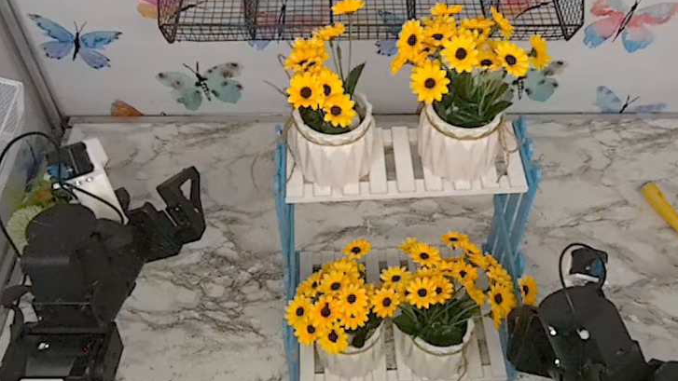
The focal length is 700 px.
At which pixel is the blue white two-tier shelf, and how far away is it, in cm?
(398, 274), 82.6 cm
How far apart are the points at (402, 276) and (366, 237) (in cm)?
25.9
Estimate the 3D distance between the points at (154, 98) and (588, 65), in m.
0.754
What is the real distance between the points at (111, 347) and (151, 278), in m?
0.448
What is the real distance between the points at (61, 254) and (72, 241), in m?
0.016
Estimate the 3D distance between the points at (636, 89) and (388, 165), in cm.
63.6
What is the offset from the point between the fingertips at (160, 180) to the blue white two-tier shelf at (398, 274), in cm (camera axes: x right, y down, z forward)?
26.8, 11.0, 4.0
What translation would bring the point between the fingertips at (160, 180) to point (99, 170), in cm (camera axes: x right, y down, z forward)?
-3.0, -0.8, -10.6
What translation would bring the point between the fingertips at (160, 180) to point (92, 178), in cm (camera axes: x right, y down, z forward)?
-3.7, -0.1, -10.6
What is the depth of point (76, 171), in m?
0.660
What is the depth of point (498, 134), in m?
0.750
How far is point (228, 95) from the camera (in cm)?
123.4
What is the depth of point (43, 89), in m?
1.194
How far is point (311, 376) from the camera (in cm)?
91.7
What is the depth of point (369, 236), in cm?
108.2
